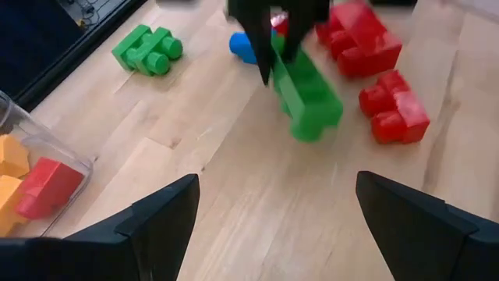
### In the photo, does the small blue block at pixel <239, 45> appear to the left of the hand?
yes

### Do I correct left or right to get aligned with the red block at pixel <49, 186>?
left

### Quick one: fingertip distance to the green block at pixel <144, 51>? No need to be exact.
31 centimeters

### Compute the distance along the gripper's forward axis from the finger tips to the small blue block at pixel <239, 45>. No need to be exact.
24 centimeters

### Distance from the jaw tips to the red block at pixel <49, 186> along the approach axis? No need to be exact.
12 centimeters

